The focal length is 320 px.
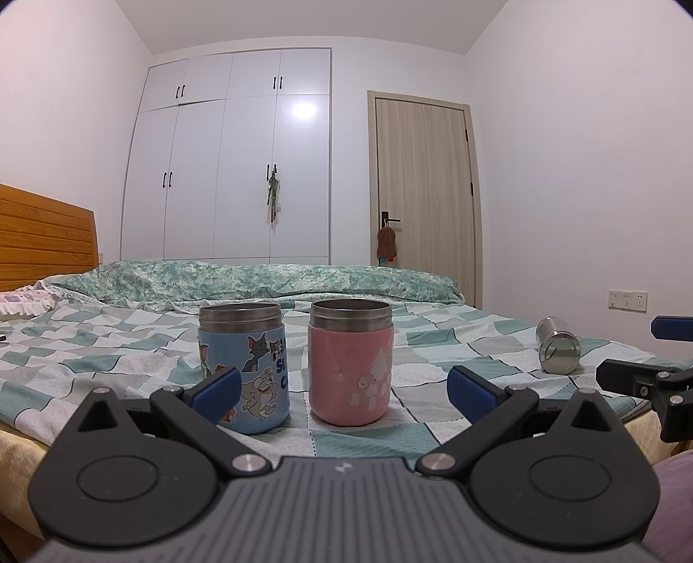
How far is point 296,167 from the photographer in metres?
2.35

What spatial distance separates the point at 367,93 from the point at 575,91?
169.3 centimetres

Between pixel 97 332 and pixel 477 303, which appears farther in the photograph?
pixel 477 303

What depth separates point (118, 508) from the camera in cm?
3.8

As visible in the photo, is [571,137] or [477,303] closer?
[571,137]

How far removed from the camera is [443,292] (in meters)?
1.27

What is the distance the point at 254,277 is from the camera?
1218 mm

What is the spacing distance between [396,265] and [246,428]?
2.27 metres

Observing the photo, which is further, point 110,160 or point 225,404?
point 110,160

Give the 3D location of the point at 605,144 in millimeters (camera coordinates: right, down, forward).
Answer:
(1342, -746, 1154)

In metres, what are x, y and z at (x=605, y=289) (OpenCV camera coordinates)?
(1.334, 0.008, 1.285)

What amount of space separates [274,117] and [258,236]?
997 mm

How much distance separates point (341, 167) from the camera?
239.0 cm

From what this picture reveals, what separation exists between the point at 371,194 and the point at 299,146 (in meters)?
0.69

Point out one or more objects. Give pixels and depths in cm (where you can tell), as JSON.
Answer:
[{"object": "steel cup", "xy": [558, 350], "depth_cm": 37.9}, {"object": "pink cup", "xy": [351, 362], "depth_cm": 28.0}, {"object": "checked bedspread", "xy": [433, 342]}, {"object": "blue cup", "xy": [243, 367]}]

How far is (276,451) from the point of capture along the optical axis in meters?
0.22

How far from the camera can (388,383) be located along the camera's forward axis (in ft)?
0.99

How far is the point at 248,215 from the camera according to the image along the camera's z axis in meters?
2.33
